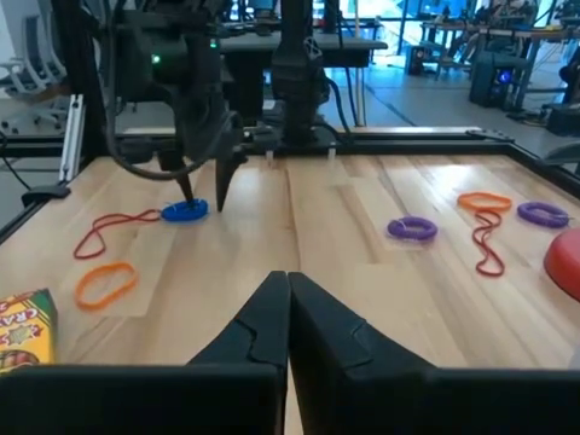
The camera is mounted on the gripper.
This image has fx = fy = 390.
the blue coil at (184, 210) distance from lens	0.480 m
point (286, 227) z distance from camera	0.467 m
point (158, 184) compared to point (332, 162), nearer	point (158, 184)
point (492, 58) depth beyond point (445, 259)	3.733 m
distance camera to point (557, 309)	0.354 m
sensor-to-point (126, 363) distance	0.278 m
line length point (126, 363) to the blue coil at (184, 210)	0.233 m
